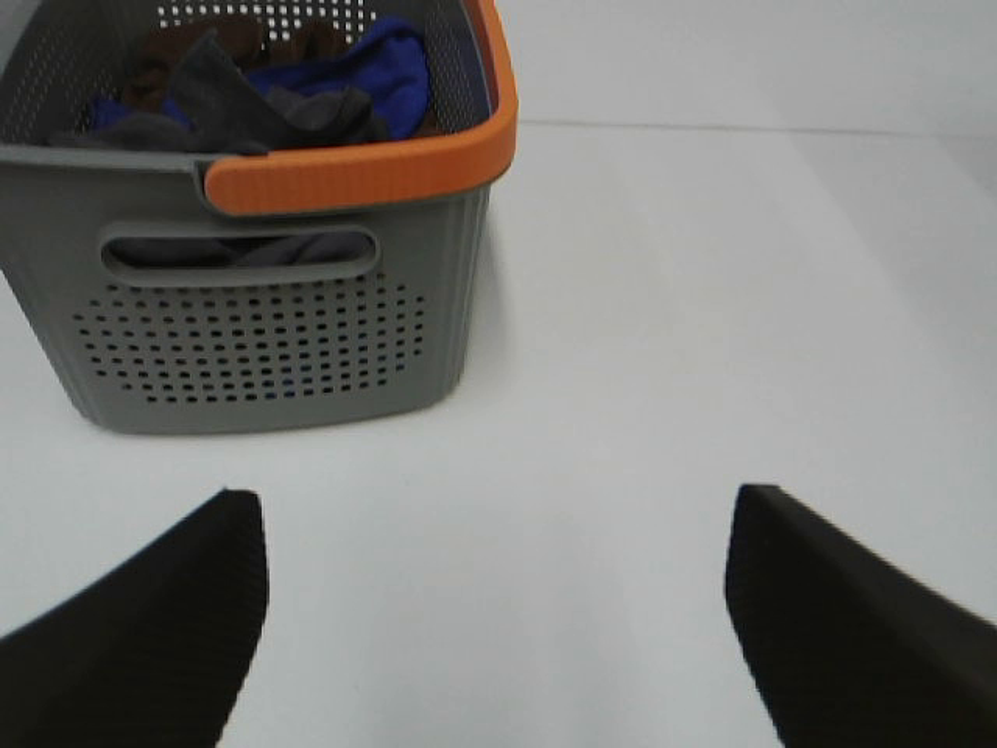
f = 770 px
Do you know how far the fingertips are from the grey perforated basket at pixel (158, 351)? Use centimetres. Answer: 32.2
